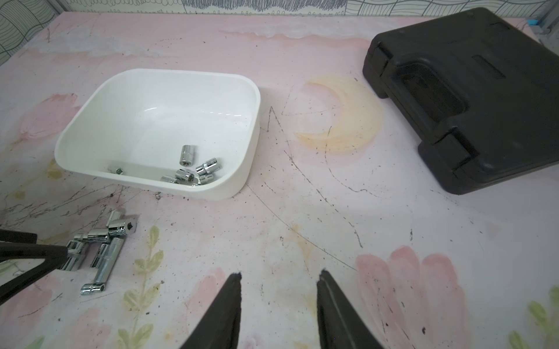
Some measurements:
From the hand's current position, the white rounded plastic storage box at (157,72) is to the left.
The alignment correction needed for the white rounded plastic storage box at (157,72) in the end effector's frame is 17.9 cm left and 8.1 cm up.
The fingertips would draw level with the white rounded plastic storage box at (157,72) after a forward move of 25.8 cm.
